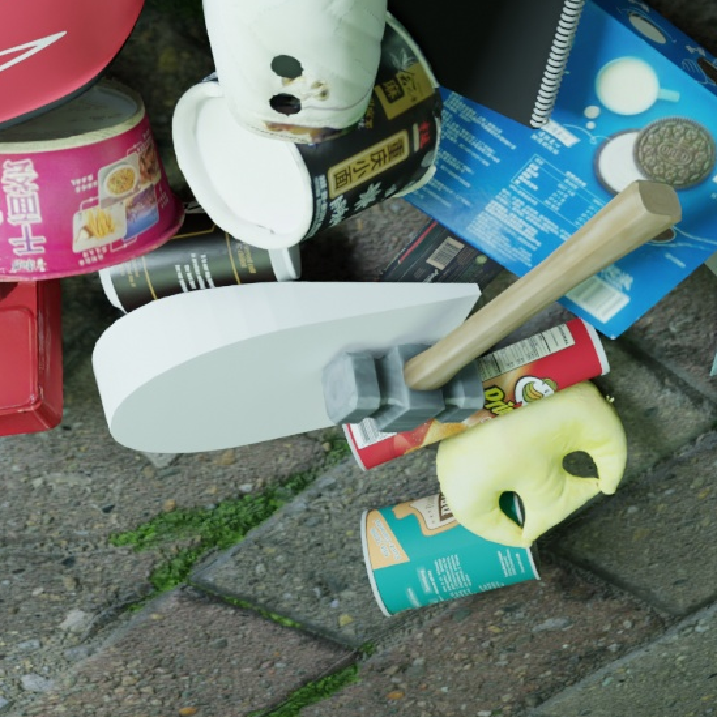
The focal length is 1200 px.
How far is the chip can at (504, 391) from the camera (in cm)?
97.3
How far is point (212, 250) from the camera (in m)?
0.806
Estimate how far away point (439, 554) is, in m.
1.054
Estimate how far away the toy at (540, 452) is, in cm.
102.9
